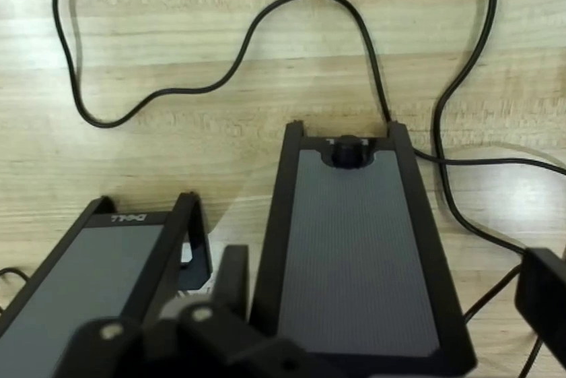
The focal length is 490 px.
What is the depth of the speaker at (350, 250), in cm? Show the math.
Actual size ≈ 6.3 cm
Endpoints: (263, 250), (443, 251)
Size in pixels = √((443 − 263)² + (251 − 250)²) = 180 px
Depth = focal length × actual size / size in pixels = 490 × 6.3 / 180 = 17.1 cm
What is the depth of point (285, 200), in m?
0.202
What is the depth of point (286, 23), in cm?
26.1
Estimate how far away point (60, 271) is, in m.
0.238
